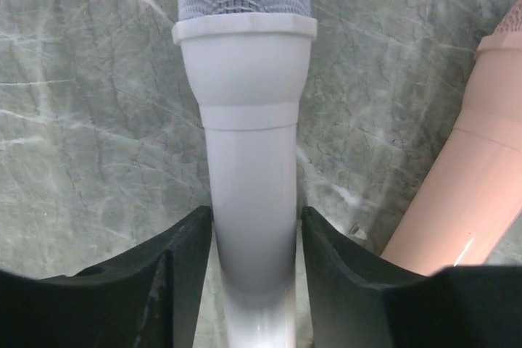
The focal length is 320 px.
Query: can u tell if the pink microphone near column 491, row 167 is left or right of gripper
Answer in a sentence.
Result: In this image, the pink microphone near column 491, row 167 sits on the gripper's right.
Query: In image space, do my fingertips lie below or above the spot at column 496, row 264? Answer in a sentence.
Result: In the picture, the fingertips are above the spot at column 496, row 264.
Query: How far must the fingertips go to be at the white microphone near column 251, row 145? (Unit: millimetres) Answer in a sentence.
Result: The separation between the fingertips and the white microphone near column 251, row 145 measures 48 mm.
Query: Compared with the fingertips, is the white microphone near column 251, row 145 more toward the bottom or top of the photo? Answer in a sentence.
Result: The white microphone near column 251, row 145 is nearer the top of the photo than the fingertips.
